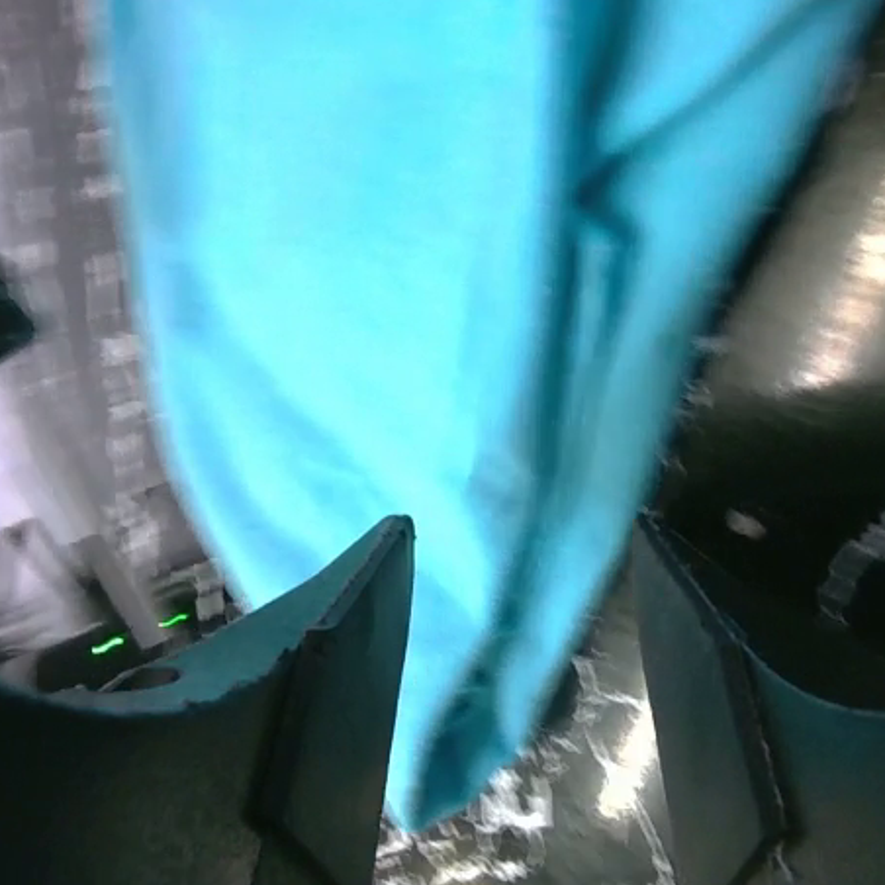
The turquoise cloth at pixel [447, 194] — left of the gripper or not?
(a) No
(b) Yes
(b) Yes
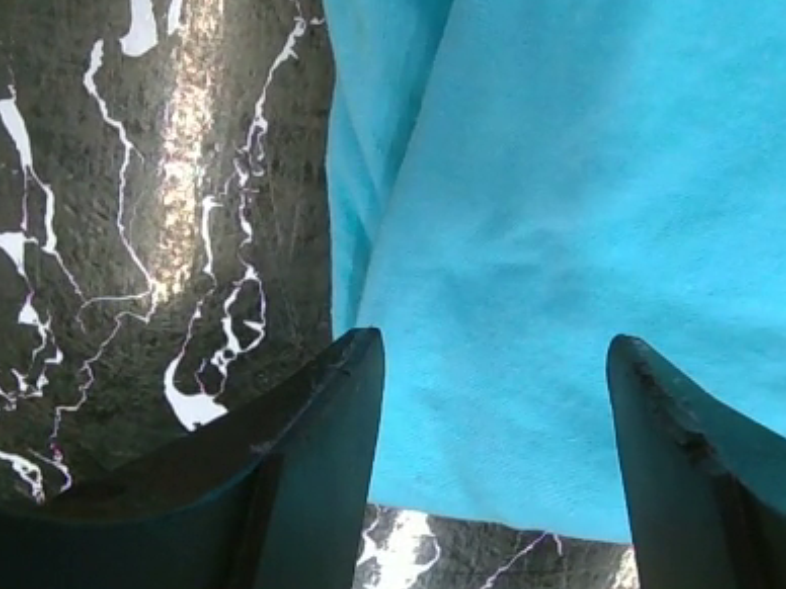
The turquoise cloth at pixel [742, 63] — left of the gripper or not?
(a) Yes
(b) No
(b) No
